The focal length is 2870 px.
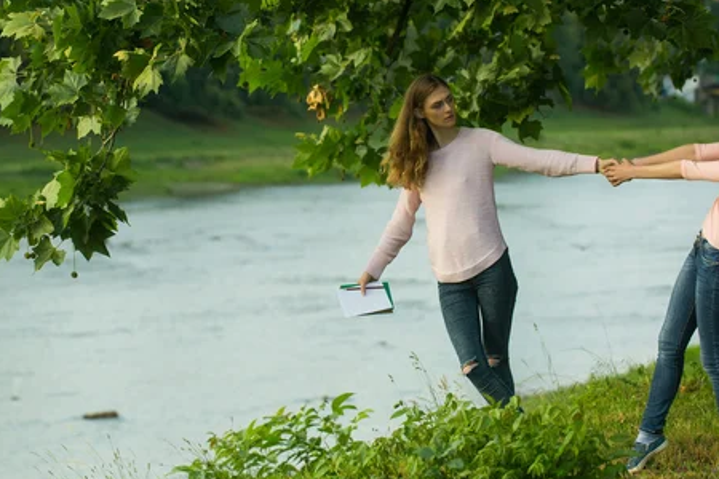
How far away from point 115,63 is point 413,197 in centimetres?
149

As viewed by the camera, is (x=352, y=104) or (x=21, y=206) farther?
(x=352, y=104)

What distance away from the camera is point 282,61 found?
18.6 meters

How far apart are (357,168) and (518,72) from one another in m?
1.26

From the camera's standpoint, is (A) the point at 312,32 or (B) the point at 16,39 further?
(A) the point at 312,32

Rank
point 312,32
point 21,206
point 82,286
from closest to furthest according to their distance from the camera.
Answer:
point 21,206, point 312,32, point 82,286

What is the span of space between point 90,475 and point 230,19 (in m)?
12.1

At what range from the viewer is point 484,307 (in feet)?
41.4

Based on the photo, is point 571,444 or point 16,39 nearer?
point 571,444

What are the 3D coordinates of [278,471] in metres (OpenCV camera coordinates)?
(-0.42, 1.22, 15.09)

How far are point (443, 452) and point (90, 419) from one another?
2014 centimetres

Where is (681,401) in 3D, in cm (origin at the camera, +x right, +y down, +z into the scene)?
(189, 95, 1685)

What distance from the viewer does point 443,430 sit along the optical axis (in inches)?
439

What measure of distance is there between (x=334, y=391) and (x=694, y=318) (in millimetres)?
18659

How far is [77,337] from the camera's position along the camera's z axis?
4151 cm

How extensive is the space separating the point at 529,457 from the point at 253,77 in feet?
25.9

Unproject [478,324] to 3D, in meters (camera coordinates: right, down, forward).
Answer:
(0.53, 0.38, 12.68)

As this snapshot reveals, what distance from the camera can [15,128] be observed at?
13645 mm

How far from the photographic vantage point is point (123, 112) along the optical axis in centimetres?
1303

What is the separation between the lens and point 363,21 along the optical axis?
58.8 feet

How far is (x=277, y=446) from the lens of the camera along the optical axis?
17024mm

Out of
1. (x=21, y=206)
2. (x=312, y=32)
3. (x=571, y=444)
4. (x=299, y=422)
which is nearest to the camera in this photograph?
(x=571, y=444)

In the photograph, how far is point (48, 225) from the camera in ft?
41.6
